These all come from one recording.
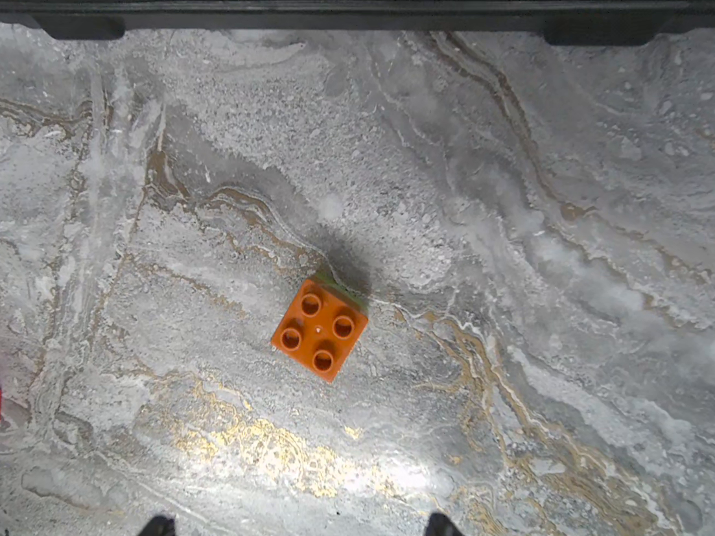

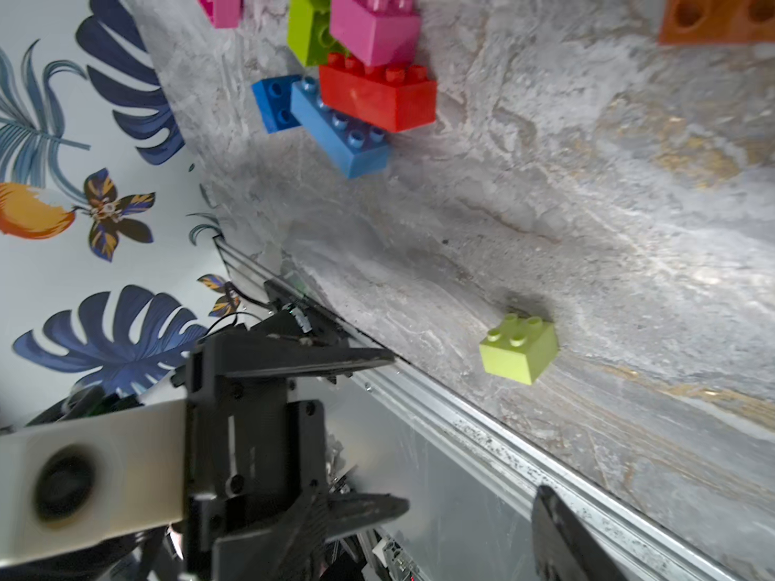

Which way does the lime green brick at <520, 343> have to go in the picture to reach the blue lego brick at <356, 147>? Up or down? up
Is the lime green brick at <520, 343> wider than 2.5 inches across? no
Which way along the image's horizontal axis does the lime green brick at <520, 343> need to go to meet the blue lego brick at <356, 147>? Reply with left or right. left
